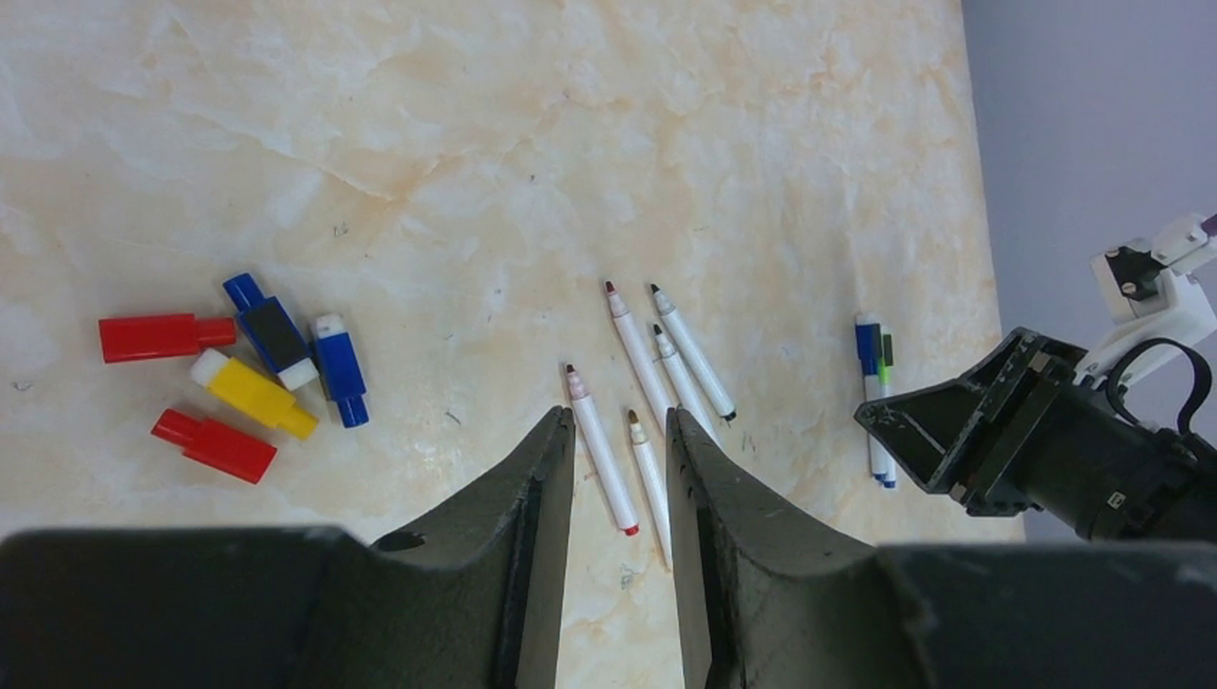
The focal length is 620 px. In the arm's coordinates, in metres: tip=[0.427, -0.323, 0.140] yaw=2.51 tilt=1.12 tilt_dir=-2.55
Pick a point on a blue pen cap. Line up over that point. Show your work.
Blue pen cap: at (243, 290)
Spot straight below the gripper: (444, 428)
Offset right in the image ≈ -0.074 m
Offset up in the image ≈ 0.044 m
Image right, in the arm's axes = (cos(yaw), sin(yaw)) = (cos(2.51), sin(2.51)) = (-0.807, 0.590)
Image up, in the arm's axes = (-sin(yaw), cos(yaw)) = (-0.590, -0.807)
Move = offset right × image right + offset up × image up = -0.074 × (-0.807, 0.590) + 0.044 × (-0.590, -0.807) = (0.034, -0.079) m
New position = tip + move = (0.427, -0.323) + (0.034, -0.079) = (0.461, -0.402) m
Length of the move = √(0.034² + (-0.079)²) = 0.086 m
Lined up already (within 0.02 m)? 0.086 ≥ 0.02, so no
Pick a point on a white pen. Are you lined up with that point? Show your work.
White pen: at (669, 315)
Spot straight below the gripper: (444, 428)
Offset right in the image ≈ 0.113 m
Offset up in the image ≈ 0.058 m
Image right, in the arm's axes = (cos(yaw), sin(yaw)) = (cos(2.51), sin(2.51)) = (-0.807, 0.590)
Image up, in the arm's axes = (-sin(yaw), cos(yaw)) = (-0.590, -0.807)
Move = offset right × image right + offset up × image up = 0.113 × (-0.807, 0.590) + 0.058 × (-0.590, -0.807) = (-0.125, 0.020) m
New position = tip + move = (0.427, -0.323) + (-0.125, 0.020) = (0.302, -0.303) m
Length of the move = √((-0.125)² + 0.020²) = 0.127 m
Lined up (within 0.02 m)? 0.127 ≥ 0.02, so no
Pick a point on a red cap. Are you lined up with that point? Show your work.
Red cap: at (149, 336)
Spot straight below the gripper: (444, 428)
Offset right in the image ≈ -0.097 m
Offset up in the image ≈ 0.026 m
Image right, in the arm's axes = (cos(yaw), sin(yaw)) = (cos(2.51), sin(2.51)) = (-0.807, 0.590)
Image up, in the arm's axes = (-sin(yaw), cos(yaw)) = (-0.590, -0.807)
Move = offset right × image right + offset up × image up = -0.097 × (-0.807, 0.590) + 0.026 × (-0.590, -0.807) = (0.063, -0.078) m
New position = tip + move = (0.427, -0.323) + (0.063, -0.078) = (0.490, -0.401) m
Length of the move = √(0.063² + (-0.078)²) = 0.100 m
Lined up (within 0.02 m)? 0.100 ≥ 0.02, so no
